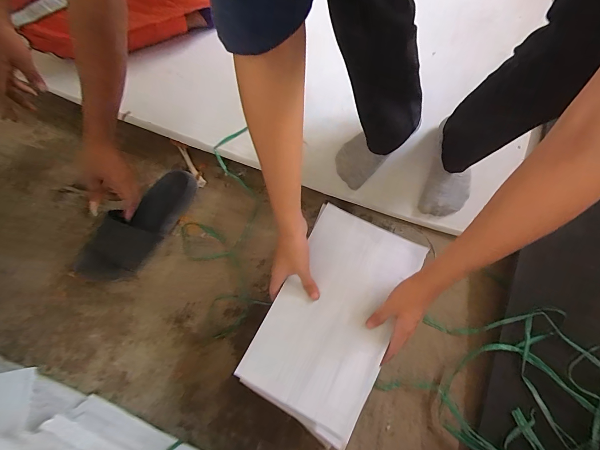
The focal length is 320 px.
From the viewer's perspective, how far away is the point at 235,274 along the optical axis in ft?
2.173

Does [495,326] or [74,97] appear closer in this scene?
[495,326]

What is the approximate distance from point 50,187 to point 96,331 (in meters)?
0.396

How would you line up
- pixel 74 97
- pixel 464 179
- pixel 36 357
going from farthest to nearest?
1. pixel 74 97
2. pixel 36 357
3. pixel 464 179

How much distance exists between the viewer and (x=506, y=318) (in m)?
0.506

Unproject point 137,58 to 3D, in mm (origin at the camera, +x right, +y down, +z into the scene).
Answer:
(-372, -388, 791)

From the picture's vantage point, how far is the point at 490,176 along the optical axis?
1.889ft

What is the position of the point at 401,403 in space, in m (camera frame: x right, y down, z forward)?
(0.172, 0.298, 0.528)

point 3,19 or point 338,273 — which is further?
point 3,19

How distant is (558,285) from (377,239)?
1.032 feet

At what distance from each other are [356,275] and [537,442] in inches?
14.21

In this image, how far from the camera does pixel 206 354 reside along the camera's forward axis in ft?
2.003

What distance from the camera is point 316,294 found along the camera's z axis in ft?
1.498

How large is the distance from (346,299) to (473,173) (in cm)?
36.2

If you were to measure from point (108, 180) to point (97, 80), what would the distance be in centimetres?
17.7

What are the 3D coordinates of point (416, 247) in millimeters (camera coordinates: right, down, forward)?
(172, 33, 458)

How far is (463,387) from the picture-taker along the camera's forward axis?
0.512 meters

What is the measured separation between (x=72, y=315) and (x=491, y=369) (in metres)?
0.782

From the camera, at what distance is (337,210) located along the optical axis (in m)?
0.494

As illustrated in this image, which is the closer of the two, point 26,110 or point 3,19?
point 3,19

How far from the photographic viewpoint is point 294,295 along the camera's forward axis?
473mm

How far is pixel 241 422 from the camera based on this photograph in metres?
0.562

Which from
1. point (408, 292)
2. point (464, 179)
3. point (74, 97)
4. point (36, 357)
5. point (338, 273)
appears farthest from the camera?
point (74, 97)
